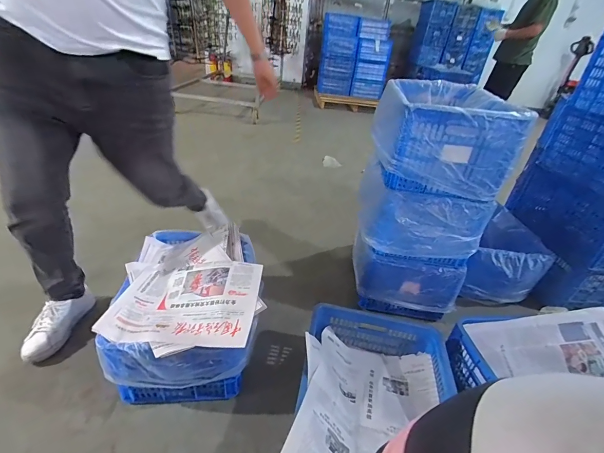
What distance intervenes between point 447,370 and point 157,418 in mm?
811

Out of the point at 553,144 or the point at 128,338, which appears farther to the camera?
the point at 553,144

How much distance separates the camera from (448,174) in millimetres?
918

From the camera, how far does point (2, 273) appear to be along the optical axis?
1199 millimetres

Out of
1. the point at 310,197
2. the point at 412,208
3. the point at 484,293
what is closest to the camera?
the point at 412,208

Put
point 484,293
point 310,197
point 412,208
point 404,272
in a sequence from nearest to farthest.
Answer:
point 412,208, point 404,272, point 484,293, point 310,197

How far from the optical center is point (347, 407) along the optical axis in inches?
33.54

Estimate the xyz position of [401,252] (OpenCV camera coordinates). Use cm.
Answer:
(33.7, 8.8, 106.1)

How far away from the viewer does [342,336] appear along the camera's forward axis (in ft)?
3.56

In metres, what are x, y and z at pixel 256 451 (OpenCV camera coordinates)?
(-0.119, 0.588, 0.819)

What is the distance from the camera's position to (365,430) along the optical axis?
0.80 m

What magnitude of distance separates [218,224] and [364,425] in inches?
41.10

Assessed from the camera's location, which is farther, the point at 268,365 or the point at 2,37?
the point at 268,365

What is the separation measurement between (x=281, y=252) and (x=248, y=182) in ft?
2.11

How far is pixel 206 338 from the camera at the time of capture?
0.77 metres

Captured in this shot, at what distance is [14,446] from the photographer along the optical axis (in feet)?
2.40

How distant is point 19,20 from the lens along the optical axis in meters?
0.66

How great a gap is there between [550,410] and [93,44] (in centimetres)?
94.0

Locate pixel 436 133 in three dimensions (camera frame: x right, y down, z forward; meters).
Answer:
(0.382, -0.264, 0.888)

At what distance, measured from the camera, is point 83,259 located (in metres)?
1.50

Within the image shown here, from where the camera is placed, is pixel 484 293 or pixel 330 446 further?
pixel 484 293

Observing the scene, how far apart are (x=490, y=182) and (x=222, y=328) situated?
876 millimetres

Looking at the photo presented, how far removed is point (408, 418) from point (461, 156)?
2.459 ft
